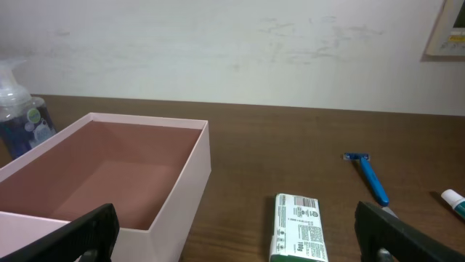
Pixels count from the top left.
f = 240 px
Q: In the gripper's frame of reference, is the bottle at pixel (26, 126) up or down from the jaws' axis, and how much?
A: It's 7.8 cm down.
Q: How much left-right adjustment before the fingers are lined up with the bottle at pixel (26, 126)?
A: Looks like 32.8 cm to the left.
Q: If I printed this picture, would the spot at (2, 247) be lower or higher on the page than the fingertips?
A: In the picture, the spot at (2, 247) appears lower than the fingertips.
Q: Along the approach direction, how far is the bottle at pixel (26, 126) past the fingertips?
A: Close to 26.7 cm.
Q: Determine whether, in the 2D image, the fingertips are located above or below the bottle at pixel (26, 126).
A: In the 2D image, the fingertips are below the bottle at pixel (26, 126).
